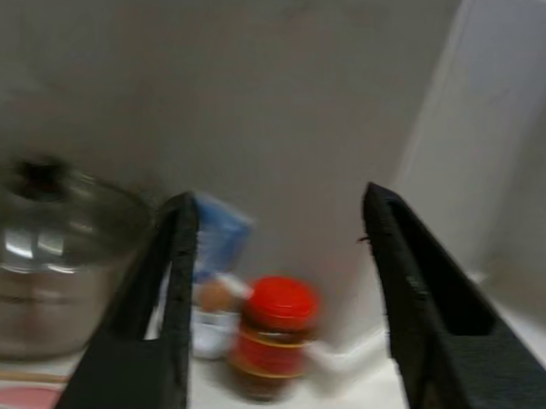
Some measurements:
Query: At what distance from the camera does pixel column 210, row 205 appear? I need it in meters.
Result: Approximately 0.548 meters.
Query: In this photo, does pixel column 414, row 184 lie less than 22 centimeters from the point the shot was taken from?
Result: No.
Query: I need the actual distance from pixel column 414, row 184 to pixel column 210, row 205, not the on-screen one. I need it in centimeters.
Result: Approximately 24.1 centimeters.
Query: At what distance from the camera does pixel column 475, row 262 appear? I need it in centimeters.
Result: Approximately 75.2 centimeters.
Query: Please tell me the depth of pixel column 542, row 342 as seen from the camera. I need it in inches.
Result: Approximately 27.5 inches.
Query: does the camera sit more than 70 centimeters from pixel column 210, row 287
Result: No.
